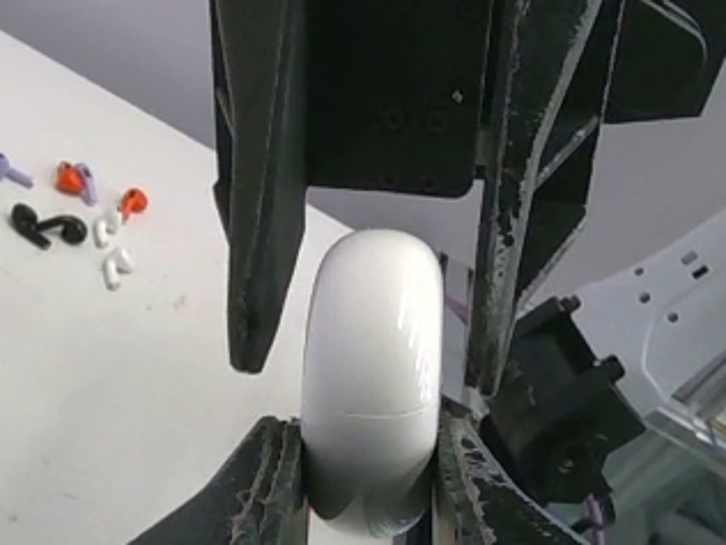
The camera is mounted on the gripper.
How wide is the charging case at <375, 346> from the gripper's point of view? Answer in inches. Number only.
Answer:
0.8
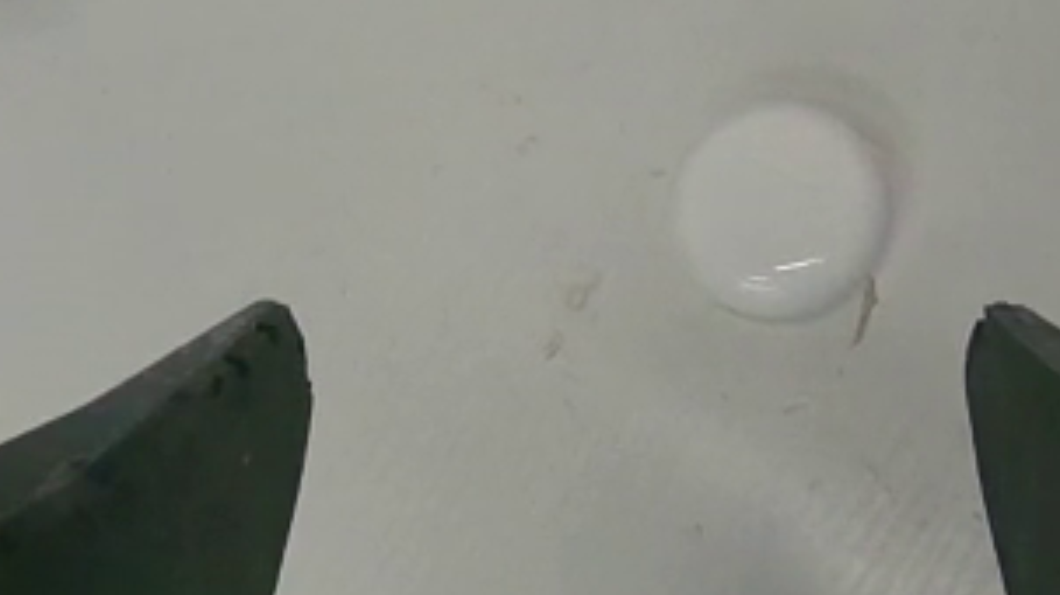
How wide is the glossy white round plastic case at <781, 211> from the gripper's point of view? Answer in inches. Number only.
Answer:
1.9
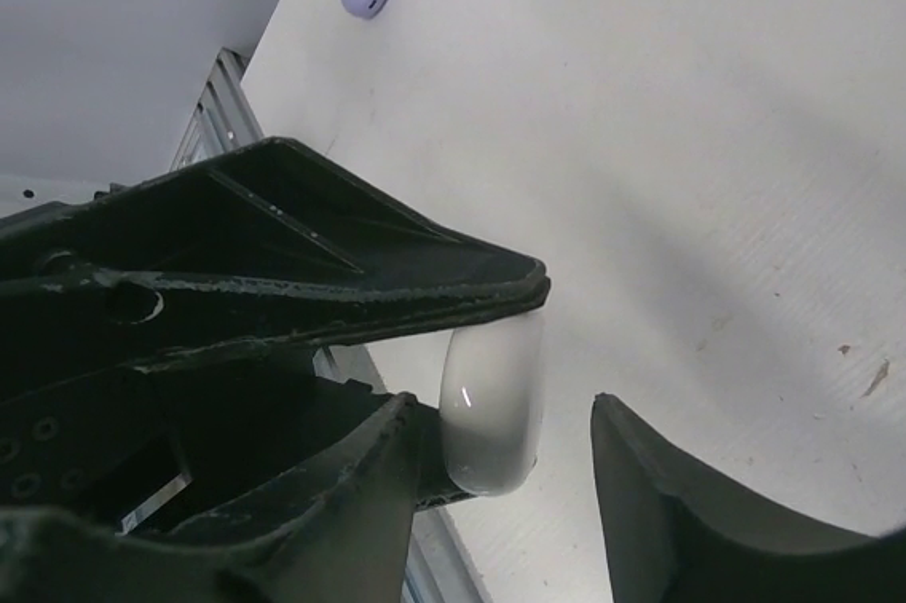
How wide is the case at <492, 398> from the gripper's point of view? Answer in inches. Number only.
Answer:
0.9
